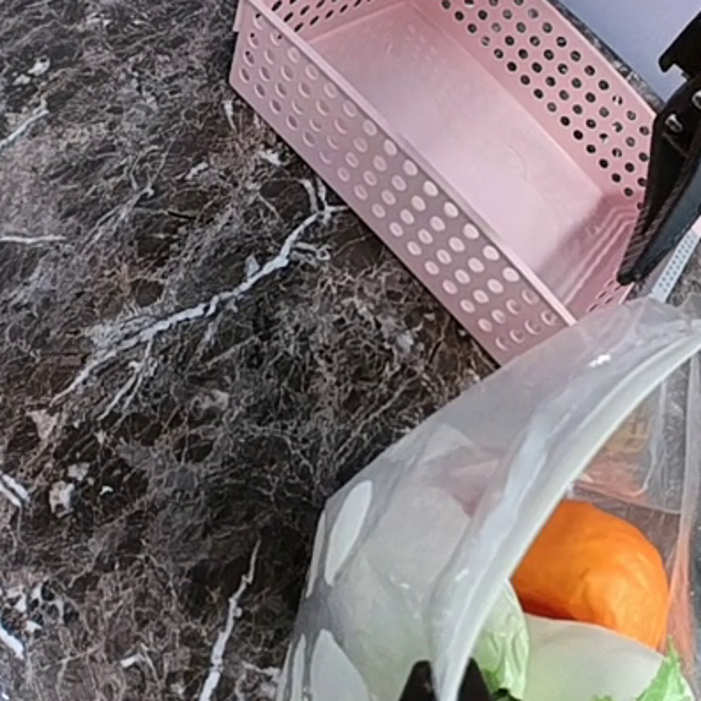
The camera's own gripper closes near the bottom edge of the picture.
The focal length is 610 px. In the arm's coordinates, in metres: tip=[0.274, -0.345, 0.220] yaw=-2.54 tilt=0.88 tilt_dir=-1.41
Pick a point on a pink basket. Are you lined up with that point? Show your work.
Pink basket: at (440, 94)
Spot straight below the gripper: (249, 609)
Error right in the picture ~ 0.101 m
Error up in the picture ~ 0.345 m
Picture right, in the arm's axes = (cos(yaw), sin(yaw)) = (cos(-2.54), sin(-2.54)) = (-0.824, -0.566)
Picture up, in the arm's axes = (-sin(yaw), cos(yaw)) = (0.566, -0.824)
Move = error right * picture right + error up * picture up = 0.101 * (-0.824, -0.566) + 0.345 * (0.566, -0.824) = (0.112, -0.341) m
Goal = tip + move = (0.274, -0.345) + (0.112, -0.341) = (0.386, -0.686) m
Distance to move = sqrt(0.112**2 + (-0.341)**2) = 0.359 m
Lined up (within 0.02 m)? 0.359 >= 0.02, so no
